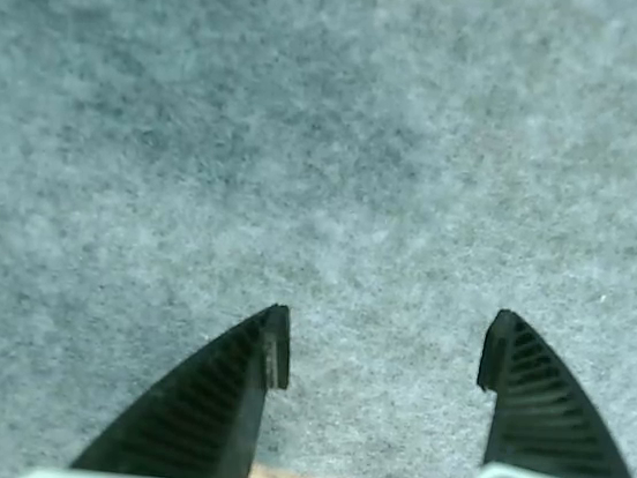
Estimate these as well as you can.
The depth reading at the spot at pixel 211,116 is 13.8 cm.
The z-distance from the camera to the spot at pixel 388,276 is 15.4 cm.
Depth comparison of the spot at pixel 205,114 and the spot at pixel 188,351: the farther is the spot at pixel 188,351.
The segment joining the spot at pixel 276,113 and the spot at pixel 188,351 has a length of 7.8 cm.
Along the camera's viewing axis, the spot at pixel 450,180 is 14.3 cm out.
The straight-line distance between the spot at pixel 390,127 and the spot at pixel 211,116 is 4.8 cm.
